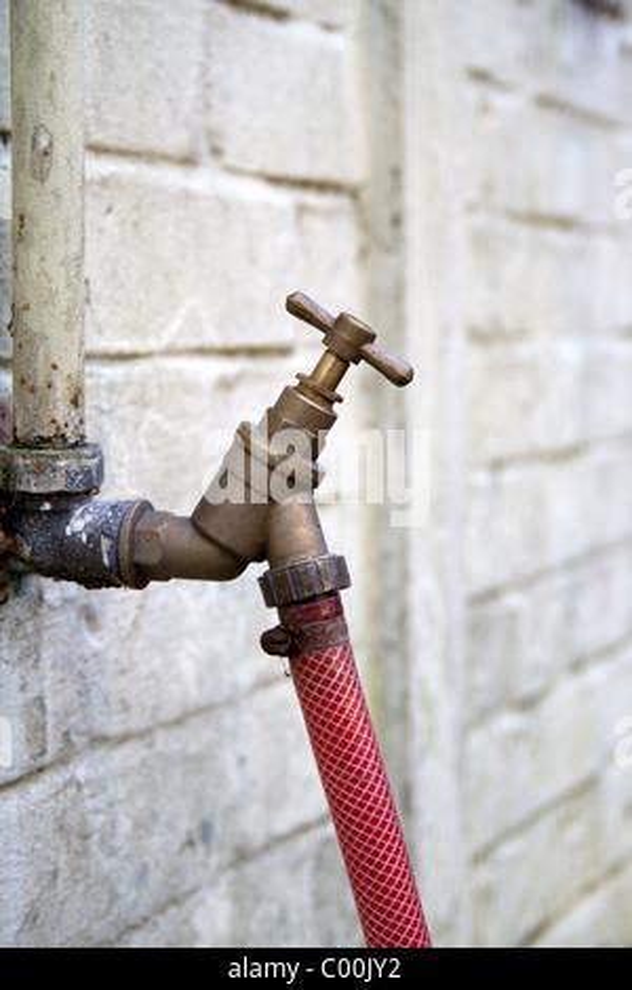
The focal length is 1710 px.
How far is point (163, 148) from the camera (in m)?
0.694
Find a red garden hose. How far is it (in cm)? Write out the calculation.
Pixel: (354, 774)
Edge pixels: (308, 605), (401, 946)
Apparent size = sqrt((401 - 308)**2 + (946 - 605)**2) = 353 px
Physical size ~ 12.3 cm
Distance = focal length * physical size / apparent size = 1710 * 12.3 / 353 = 59.6 cm
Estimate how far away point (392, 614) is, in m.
0.851
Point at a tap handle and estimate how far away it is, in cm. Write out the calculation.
Pixel: (350, 340)
Edge pixels: (287, 298), (411, 380)
Apparent size = sqrt((411 - 287)**2 + (380 - 298)**2) = 149 px
Physical size ~ 5.2 cm
Distance = focal length * physical size / apparent size = 1710 * 5.2 / 149 = 59.7 cm
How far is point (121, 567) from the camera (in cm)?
60.2
